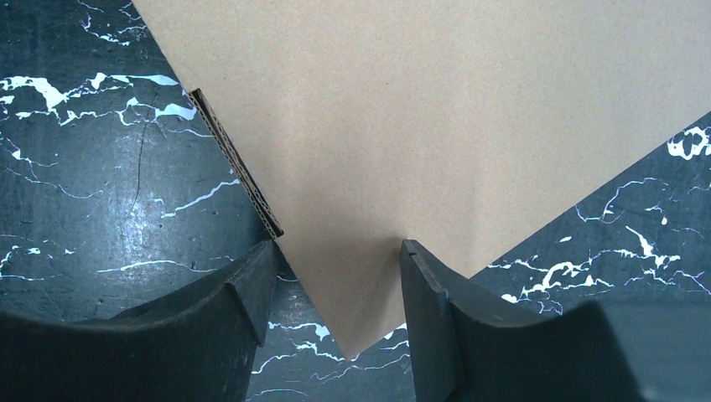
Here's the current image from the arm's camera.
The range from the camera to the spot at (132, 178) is 18 centimeters.
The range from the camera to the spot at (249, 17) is 13 centimeters.
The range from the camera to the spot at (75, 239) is 17 centimeters.
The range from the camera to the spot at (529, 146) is 16 centimeters.
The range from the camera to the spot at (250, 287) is 10 centimeters.
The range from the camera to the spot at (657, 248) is 28 centimeters.
